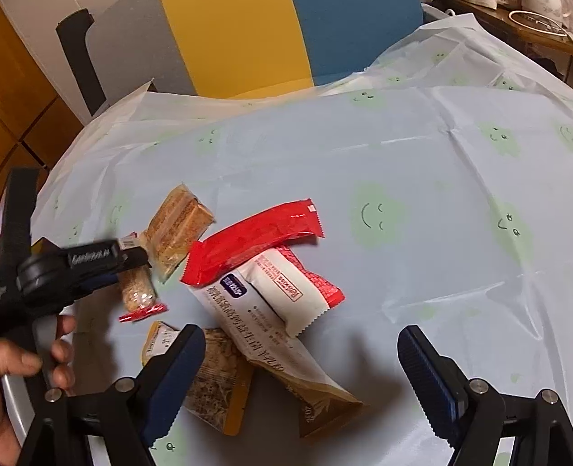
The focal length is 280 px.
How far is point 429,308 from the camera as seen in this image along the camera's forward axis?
172 mm

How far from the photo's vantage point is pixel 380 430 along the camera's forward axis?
137 millimetres

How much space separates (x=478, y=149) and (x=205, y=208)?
0.283m

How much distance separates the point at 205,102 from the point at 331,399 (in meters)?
0.782

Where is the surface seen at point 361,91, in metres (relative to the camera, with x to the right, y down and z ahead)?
(0.097, -0.189, 0.328)

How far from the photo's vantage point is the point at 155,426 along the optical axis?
59 mm

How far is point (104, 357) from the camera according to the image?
8.47 inches

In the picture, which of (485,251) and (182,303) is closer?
(485,251)

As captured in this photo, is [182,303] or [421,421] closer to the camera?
[421,421]

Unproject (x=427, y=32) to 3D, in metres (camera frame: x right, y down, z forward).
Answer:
(0.348, -0.522, 0.507)

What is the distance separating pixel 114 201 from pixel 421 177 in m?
0.384

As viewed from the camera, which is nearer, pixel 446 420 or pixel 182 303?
pixel 446 420

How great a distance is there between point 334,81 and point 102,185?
660 mm

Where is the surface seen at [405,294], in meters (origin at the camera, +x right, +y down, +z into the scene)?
(0.085, 0.043, 0.183)

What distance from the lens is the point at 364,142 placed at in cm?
27.5

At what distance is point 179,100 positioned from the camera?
0.694 meters

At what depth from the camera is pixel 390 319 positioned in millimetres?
177

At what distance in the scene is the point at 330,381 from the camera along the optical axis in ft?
0.490

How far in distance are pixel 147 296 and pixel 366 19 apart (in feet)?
2.771

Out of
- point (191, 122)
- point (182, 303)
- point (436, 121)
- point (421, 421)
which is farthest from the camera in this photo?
point (191, 122)

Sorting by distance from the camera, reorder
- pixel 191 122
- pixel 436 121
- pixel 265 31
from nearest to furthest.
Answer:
pixel 436 121
pixel 191 122
pixel 265 31

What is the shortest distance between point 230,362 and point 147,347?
74 millimetres

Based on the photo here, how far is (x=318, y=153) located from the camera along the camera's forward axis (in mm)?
283
